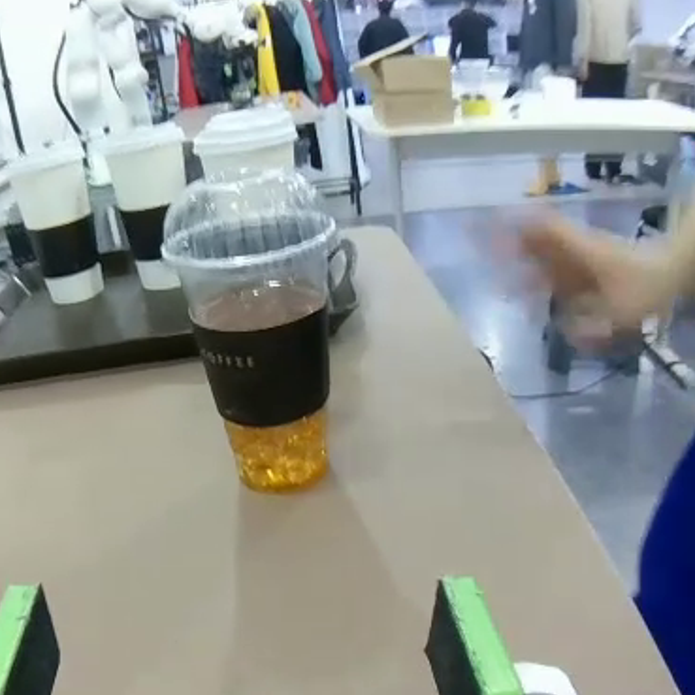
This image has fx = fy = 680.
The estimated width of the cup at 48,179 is 7 cm.
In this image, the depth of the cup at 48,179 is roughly 66 cm.
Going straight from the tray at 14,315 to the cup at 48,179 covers 17 cm.
